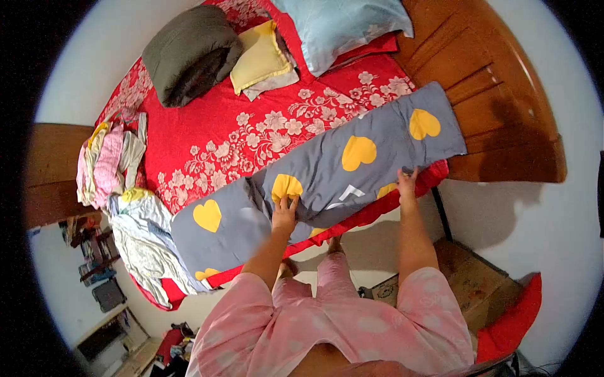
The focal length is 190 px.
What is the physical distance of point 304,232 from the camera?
73.2cm

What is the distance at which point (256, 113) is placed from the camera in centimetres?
75.3

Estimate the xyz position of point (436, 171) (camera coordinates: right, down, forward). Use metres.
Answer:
(0.488, -0.097, 0.697)

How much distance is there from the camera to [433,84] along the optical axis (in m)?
0.52

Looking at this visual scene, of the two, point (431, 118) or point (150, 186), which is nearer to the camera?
point (431, 118)

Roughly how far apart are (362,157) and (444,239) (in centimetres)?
95.3

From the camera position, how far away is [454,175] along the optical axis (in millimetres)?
721

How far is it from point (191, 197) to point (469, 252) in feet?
5.28

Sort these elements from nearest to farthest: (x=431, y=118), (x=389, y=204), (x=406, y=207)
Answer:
1. (x=406, y=207)
2. (x=431, y=118)
3. (x=389, y=204)

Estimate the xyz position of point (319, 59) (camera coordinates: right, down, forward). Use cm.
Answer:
(-0.2, -49.9, 58.5)

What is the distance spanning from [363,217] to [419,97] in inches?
20.53

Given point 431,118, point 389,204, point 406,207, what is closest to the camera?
point 406,207

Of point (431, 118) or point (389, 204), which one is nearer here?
point (431, 118)

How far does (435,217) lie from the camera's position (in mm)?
1349

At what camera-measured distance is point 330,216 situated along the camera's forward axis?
2.362 feet

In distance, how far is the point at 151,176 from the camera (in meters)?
0.82

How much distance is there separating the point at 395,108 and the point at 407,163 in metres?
0.21

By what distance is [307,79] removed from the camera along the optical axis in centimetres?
69.8

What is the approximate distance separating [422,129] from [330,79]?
427 millimetres

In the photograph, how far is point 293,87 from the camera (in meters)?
0.72

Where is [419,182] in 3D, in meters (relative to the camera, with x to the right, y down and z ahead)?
(0.400, -0.049, 0.698)

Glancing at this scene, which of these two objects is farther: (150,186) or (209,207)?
(150,186)

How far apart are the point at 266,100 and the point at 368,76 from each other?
0.45 meters
